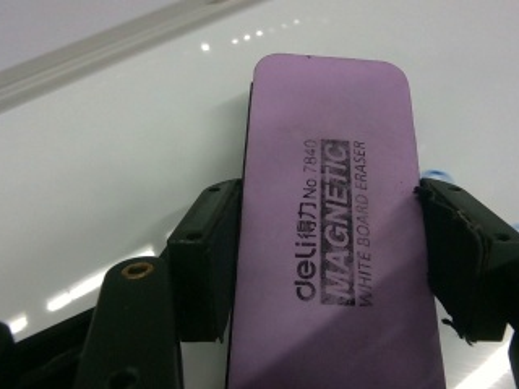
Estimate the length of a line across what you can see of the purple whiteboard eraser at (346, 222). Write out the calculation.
True size ≈ 4.4 cm
Edges: (242, 222), (422, 222)
Size in the image = 422 − 242 = 180 px
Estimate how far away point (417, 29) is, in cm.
16.2
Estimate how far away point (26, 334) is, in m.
0.103
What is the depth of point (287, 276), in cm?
7.9
